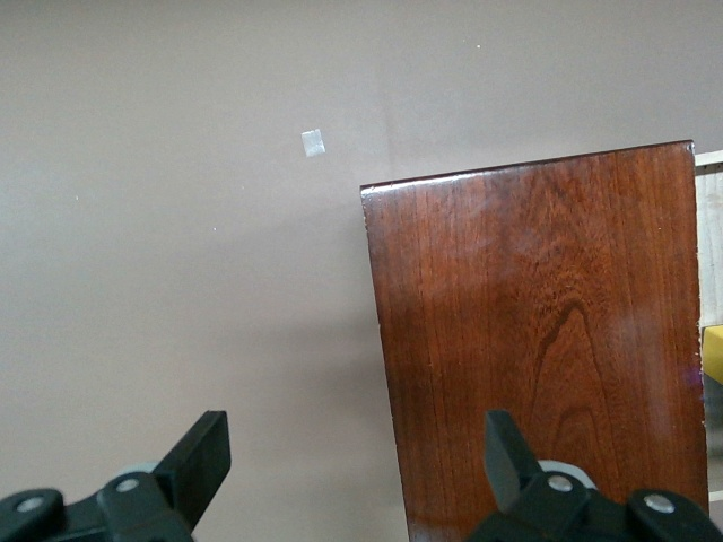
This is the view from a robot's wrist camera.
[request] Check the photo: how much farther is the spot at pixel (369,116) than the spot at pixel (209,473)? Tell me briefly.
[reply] 0.397 metres farther.
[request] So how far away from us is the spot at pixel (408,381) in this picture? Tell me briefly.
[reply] The spot at pixel (408,381) sits about 0.361 metres away.
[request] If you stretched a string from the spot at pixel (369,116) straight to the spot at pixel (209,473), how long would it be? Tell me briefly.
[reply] 0.477 metres or so.
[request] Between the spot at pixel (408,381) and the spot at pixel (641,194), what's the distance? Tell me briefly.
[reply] 0.233 metres
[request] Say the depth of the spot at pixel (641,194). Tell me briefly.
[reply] Roughly 0.335 metres from the viewpoint.
